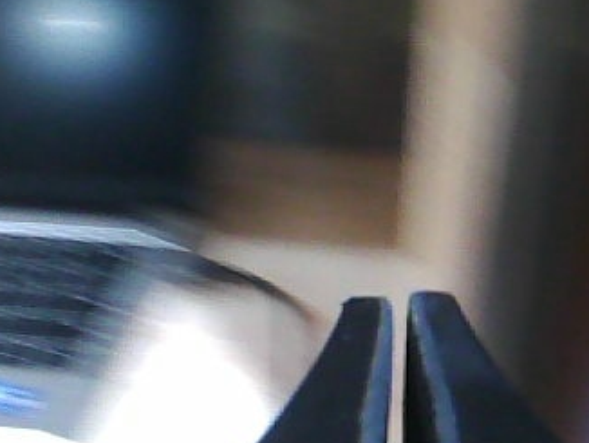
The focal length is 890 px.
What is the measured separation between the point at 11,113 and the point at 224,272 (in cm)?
15.9

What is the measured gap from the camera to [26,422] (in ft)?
1.486

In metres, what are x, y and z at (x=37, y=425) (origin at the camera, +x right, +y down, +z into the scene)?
(-0.118, 0.094, 0.449)

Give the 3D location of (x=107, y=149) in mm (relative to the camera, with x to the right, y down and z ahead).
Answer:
(-110, -44, 549)

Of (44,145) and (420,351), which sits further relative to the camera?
(44,145)

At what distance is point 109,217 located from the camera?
56.5 cm

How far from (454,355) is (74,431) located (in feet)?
1.232

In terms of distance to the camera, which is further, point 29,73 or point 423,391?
point 29,73

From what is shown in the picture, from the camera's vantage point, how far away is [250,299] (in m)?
0.567

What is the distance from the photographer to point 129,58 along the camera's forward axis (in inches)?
21.80

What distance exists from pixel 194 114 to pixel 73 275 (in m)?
0.124

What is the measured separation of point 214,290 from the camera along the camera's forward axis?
0.576 m

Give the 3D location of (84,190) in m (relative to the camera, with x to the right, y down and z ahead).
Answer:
(-0.121, -0.019, 0.539)

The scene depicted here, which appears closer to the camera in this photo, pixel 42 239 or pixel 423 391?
pixel 423 391

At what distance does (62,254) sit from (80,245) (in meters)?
0.010

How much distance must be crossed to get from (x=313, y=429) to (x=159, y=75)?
48.9cm

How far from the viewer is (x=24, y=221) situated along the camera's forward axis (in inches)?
20.83

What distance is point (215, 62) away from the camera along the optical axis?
56.7cm

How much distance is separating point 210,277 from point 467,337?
0.483m

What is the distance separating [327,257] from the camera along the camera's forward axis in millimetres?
589

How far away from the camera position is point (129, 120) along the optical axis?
0.554 meters
